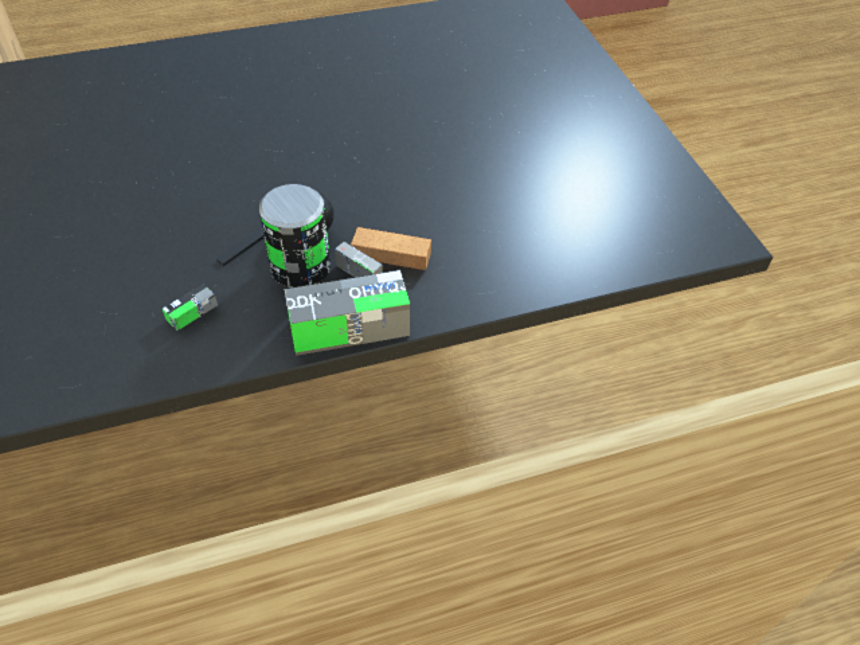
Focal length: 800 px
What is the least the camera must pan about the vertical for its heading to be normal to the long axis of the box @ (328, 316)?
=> 14 degrees.
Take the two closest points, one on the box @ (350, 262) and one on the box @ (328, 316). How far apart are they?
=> 3 centimetres.
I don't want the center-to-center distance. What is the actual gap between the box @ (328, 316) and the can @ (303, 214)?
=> 5 centimetres.
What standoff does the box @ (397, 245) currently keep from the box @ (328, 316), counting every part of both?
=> 6 centimetres.
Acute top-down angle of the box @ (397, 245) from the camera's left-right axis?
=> 12 degrees.
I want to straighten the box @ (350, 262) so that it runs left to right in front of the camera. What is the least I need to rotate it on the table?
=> 38 degrees.
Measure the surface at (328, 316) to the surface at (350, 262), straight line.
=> 12 centimetres.
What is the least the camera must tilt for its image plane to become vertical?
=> 50 degrees.
